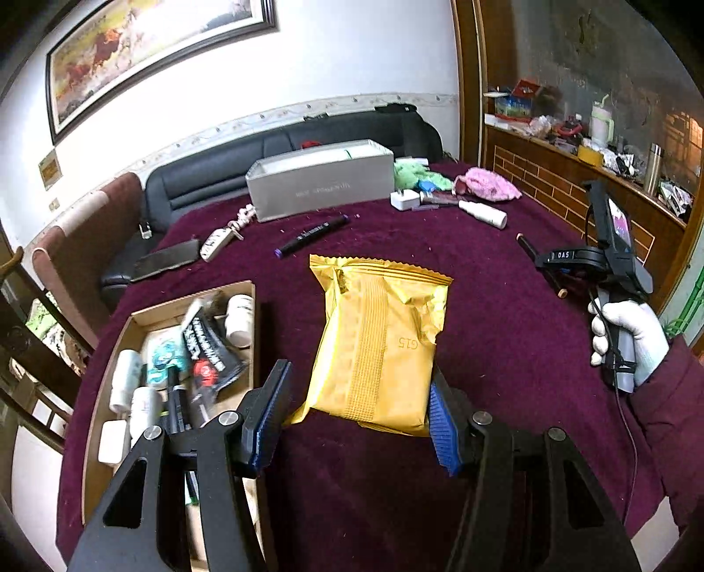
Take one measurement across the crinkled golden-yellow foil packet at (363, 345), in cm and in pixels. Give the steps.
True size: about 4.3 cm
Opposite edges: (320, 339), (434, 355)
Apparent size = sqrt((434 - 320)^2 + (355 - 339)^2) = 115 px
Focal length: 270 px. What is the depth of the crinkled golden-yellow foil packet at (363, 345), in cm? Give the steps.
Distance from the camera = focal length * true size / apparent size = 270 * 4.3 / 115 = 10.1 cm
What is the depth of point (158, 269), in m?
0.416
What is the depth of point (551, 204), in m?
0.856
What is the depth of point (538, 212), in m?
0.450
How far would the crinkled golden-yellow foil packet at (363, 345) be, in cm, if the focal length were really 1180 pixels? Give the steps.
Distance from the camera = focal length * true size / apparent size = 1180 * 4.3 / 115 = 44.1 cm
